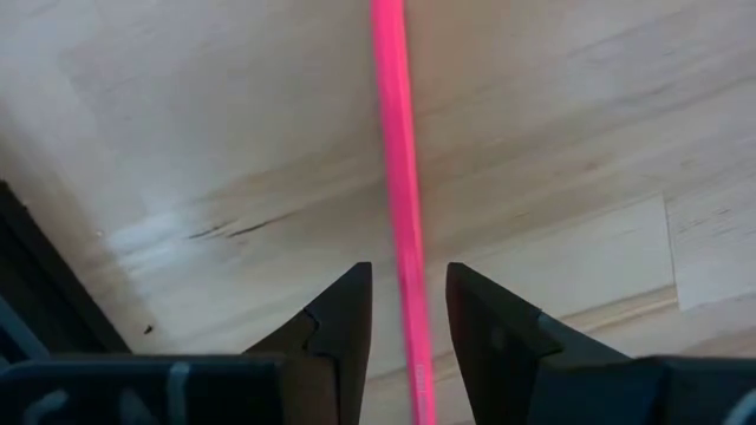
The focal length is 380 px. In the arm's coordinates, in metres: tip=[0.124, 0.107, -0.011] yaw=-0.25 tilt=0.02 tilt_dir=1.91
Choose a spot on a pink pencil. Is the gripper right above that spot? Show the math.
Pink pencil: at (401, 201)
Going straight down, the gripper lands at: (414, 272)
Gap right in the picture ≈ -0.004 m
Gap up in the picture ≈ 0.022 m
Picture right, in the arm's axes = (cos(yaw), sin(yaw)) = (cos(-0.25), sin(-0.25)) = (0.969, -0.247)
Picture up, in the arm's axes = (-sin(yaw), cos(yaw)) = (0.247, 0.969)
Move = gap right · picture right + gap up · picture up = -0.004 · (0.969, -0.247) + 0.022 · (0.247, 0.969) = (0.002, 0.022) m
Goal = tip + move = (0.124, 0.107) + (0.002, 0.022) = (0.126, 0.129) m
Length of the move = √(0.002² + 0.022²) = 0.022 m
Lined up (within 0.02 m)? 0.022 ≥ 0.02, so no
